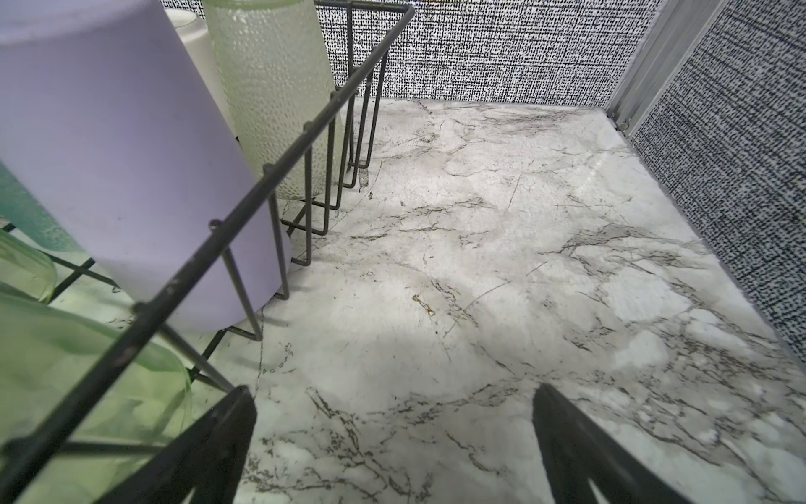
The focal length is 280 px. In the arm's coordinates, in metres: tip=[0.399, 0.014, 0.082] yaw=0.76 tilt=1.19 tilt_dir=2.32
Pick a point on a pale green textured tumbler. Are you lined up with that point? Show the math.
Pale green textured tumbler: at (270, 51)
Where the gripper would land if lowered vertically: (386, 441)
Offset right in the picture ≈ -0.056 m
Offset up in the picture ≈ 0.129 m
Picture right, in the arm's axes = (cos(yaw), sin(yaw)) = (cos(0.76), sin(0.76)) = (0.725, 0.689)
Picture up, in the arm's axes = (-sin(yaw), cos(yaw)) = (-0.689, 0.725)
Move = offset right * picture right + offset up * picture up = -0.056 * (0.725, 0.689) + 0.129 * (-0.689, 0.725) = (-0.129, 0.055) m
New position = tip + move = (0.399, 0.014) + (-0.129, 0.055) = (0.270, 0.069) m
Distance to move = sqrt((-0.129)^2 + 0.055^2) = 0.140 m
Lined up (within 0.02 m)? 0.140 >= 0.02, so no
